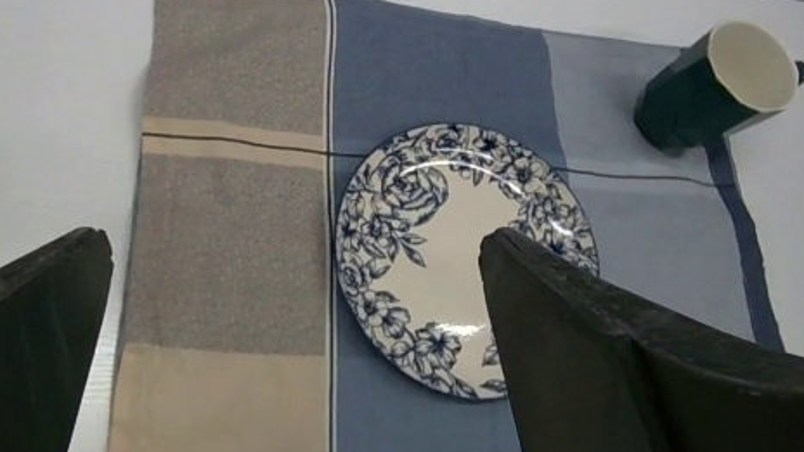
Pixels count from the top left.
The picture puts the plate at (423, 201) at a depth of 53.3 centimeters.
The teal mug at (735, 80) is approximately 7.4 centimeters in width.
